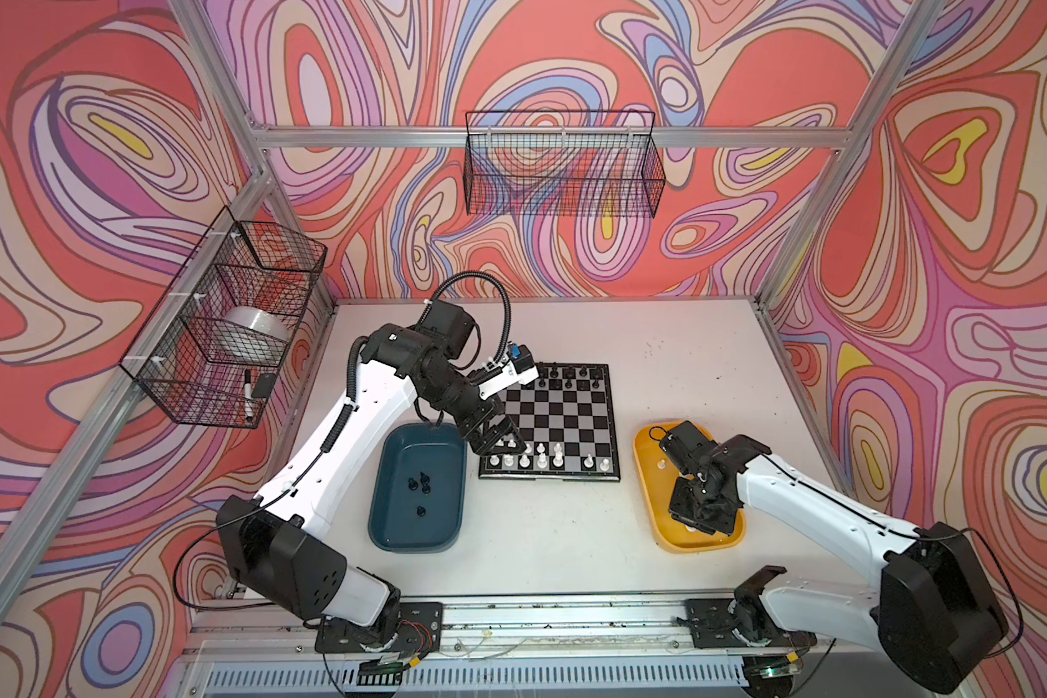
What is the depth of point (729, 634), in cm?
74.2
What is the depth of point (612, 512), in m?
0.877
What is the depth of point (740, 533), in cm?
79.2
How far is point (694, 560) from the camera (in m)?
0.827
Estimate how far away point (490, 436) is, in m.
0.621
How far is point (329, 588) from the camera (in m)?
0.461
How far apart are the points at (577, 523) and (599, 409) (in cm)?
25.2
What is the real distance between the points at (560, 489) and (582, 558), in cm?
13.3
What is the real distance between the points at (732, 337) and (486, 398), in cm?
79.5
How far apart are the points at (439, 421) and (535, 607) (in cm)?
38.6
